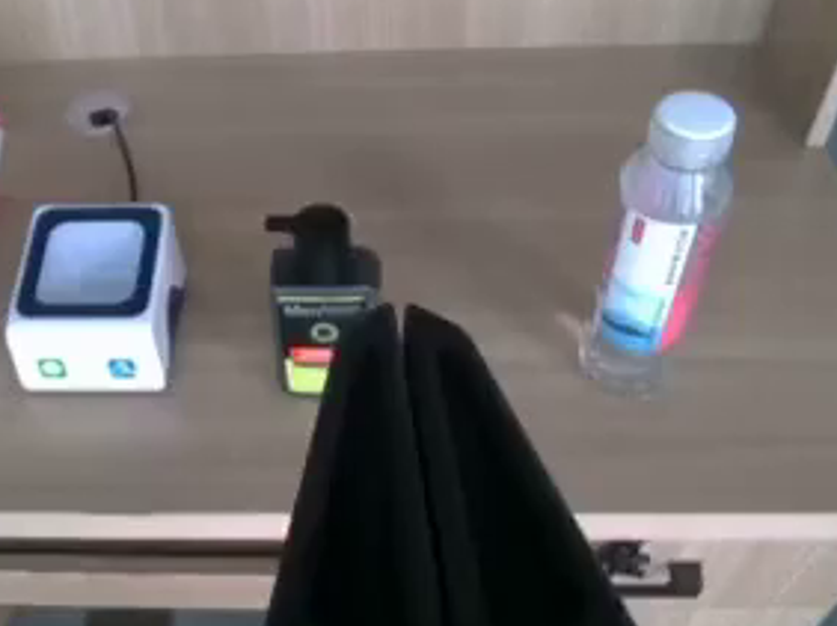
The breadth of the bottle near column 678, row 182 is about 4.9 centimeters.
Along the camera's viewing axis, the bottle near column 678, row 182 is 50.9 centimeters out.
